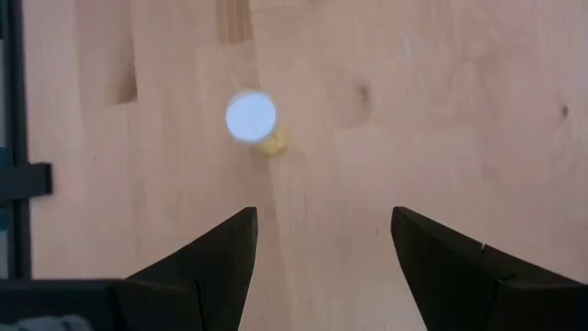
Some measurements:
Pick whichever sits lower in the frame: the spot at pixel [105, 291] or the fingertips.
In the frame, the spot at pixel [105, 291] appears lower than the fingertips.

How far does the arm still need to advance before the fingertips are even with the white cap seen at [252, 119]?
Around 5.3 cm forward.

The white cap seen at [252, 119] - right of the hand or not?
Nope

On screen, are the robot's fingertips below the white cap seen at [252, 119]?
Yep.

